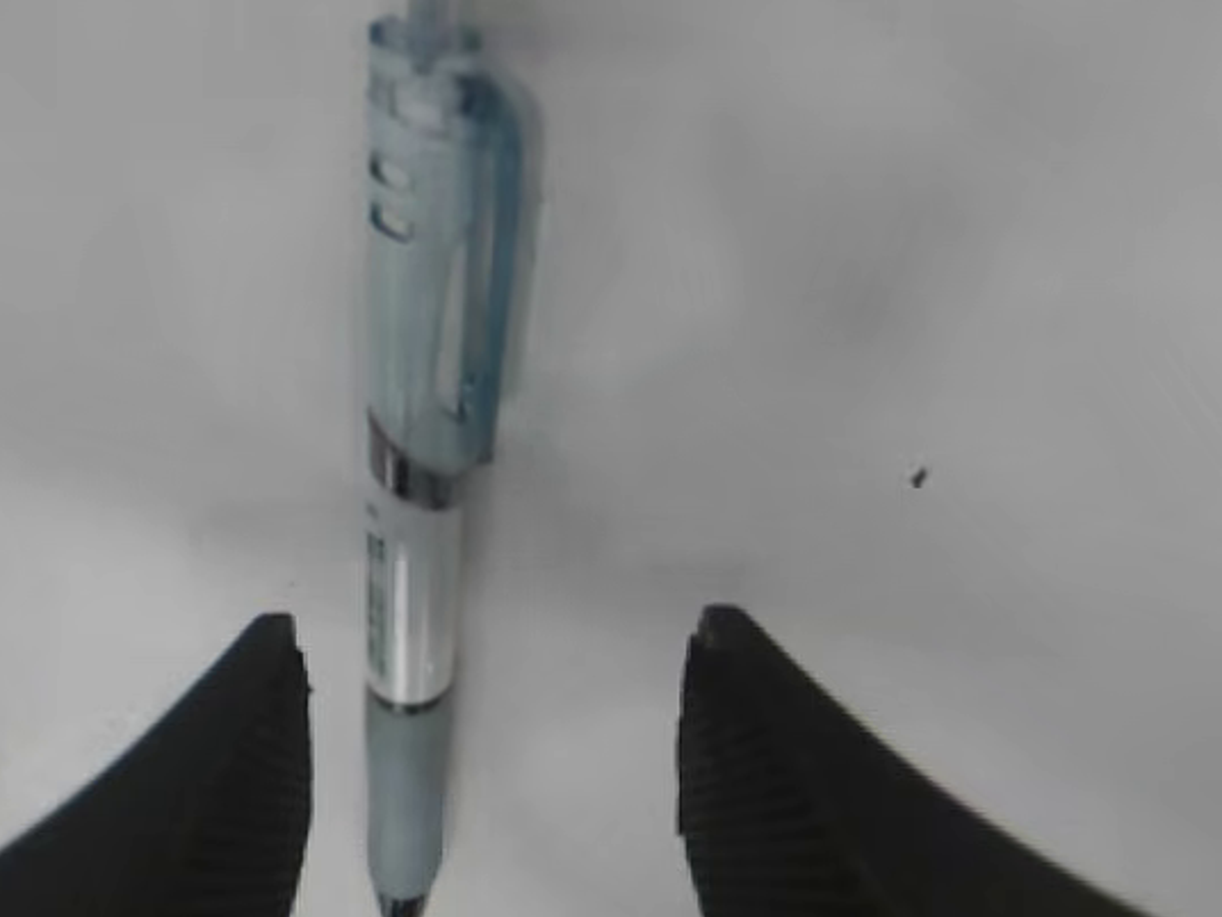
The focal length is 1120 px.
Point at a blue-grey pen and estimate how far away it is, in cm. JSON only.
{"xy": [441, 119], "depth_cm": 10.9}
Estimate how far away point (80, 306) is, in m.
0.127
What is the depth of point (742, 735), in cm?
9.5
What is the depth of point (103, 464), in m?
0.138
